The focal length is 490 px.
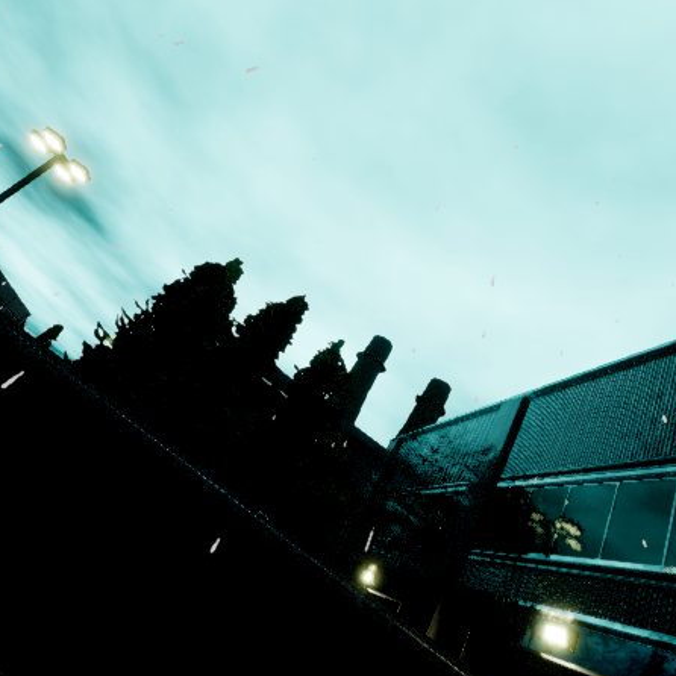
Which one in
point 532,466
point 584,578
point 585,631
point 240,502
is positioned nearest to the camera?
point 240,502

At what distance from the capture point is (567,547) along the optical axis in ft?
29.6

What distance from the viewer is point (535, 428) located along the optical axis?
12.1 meters

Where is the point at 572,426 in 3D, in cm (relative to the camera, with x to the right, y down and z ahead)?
(499, 183, 1080)

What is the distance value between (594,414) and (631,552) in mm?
3150

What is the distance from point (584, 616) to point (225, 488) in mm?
5418

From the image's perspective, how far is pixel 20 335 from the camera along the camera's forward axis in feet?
19.0

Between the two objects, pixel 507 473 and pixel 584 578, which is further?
pixel 507 473

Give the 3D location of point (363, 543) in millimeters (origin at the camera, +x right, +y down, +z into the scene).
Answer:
(802, 6837, 17311)

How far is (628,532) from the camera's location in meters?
8.08

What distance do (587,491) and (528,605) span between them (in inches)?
91.9

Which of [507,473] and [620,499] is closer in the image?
[620,499]

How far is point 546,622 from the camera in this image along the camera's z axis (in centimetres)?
830

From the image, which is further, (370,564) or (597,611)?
(370,564)

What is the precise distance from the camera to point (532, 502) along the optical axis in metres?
10.7

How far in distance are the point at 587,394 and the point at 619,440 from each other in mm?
1873

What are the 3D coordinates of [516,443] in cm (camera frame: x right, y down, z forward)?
(436, 252, 1243)

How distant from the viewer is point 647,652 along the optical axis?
660 centimetres

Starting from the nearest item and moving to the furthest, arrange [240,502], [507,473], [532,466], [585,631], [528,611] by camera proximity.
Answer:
[240,502]
[585,631]
[528,611]
[532,466]
[507,473]

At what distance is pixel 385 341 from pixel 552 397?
1565 inches

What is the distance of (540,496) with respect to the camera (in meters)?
10.6

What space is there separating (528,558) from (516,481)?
2.12m

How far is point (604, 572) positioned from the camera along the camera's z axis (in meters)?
7.88
